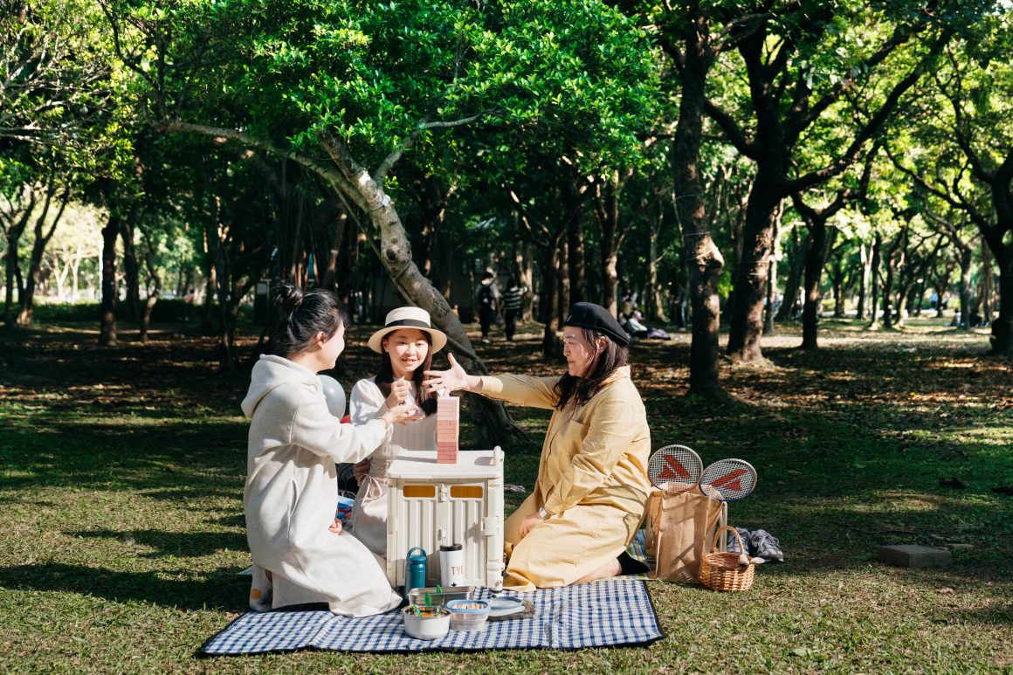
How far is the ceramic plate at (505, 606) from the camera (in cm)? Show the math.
Opposite edges: (489, 606), (524, 606)
True size: about 18.6 cm
Size in pixels = 524 - 489 = 35 px
Focal length: about 930 px
Distance from the camera = focal length * true size / size in pixels = 930 * 18.6 / 35 = 494.2 cm
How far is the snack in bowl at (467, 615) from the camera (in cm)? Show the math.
Opposite edges: (445, 607), (490, 607)
True size: about 22.6 cm
Size in pixels = 490 - 445 = 45 px
Distance from the camera = focal length * true size / size in pixels = 930 * 22.6 / 45 = 467.1 cm
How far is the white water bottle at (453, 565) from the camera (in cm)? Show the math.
Opposite edges: (452, 544), (453, 586)
True size: about 22.4 cm
Size in pixels = sqrt((453 - 452)^2 + (586 - 544)^2) = 42 px
Distance from the camera = focal length * true size / size in pixels = 930 * 22.4 / 42 = 496.0 cm
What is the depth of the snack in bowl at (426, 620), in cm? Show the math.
Opposite edges: (403, 622), (449, 622)
True size: about 22.6 cm
Size in pixels = 449 - 403 = 46 px
Distance from the camera = focal length * true size / size in pixels = 930 * 22.6 / 46 = 456.9 cm
